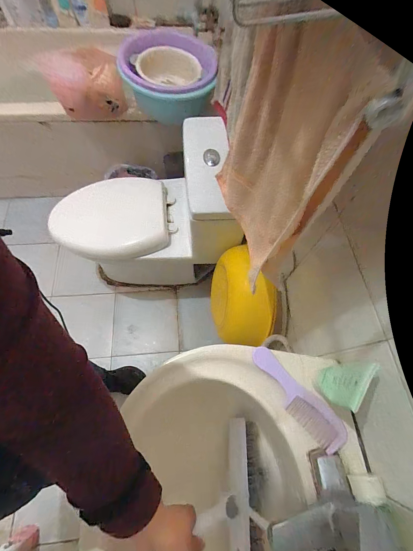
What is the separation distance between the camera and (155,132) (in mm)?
1140

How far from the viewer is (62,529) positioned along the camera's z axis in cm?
88.0

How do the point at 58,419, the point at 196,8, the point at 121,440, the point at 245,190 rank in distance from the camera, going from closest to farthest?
1. the point at 58,419
2. the point at 121,440
3. the point at 245,190
4. the point at 196,8

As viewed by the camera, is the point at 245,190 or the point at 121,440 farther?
the point at 245,190

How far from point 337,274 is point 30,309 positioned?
23.80 inches

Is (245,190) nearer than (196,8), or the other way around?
(245,190)

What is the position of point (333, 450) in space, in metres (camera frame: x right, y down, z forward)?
(0.196, 0.270, 0.392)

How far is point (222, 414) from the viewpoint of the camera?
52.0cm

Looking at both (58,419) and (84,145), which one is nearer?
(58,419)

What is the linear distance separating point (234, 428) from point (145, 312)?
2.772 ft

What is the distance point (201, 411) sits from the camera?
1.732 ft

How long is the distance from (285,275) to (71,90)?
106.6 cm

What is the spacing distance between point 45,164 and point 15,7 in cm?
75.9

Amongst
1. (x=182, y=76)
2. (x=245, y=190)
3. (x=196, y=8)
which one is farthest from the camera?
(x=182, y=76)

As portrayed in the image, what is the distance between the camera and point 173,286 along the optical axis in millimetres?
1292

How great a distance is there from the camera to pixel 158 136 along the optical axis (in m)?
1.155

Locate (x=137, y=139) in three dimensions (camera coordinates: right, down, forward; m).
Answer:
(-0.321, -0.635, 1.188)

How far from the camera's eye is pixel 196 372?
45.0 centimetres

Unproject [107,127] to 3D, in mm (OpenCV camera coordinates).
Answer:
(-436, -649, 1114)

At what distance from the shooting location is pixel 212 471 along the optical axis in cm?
47.1

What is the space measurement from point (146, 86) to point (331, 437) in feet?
3.796

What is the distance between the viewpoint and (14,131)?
3.740 ft

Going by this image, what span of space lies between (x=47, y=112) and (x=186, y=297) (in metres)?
0.997
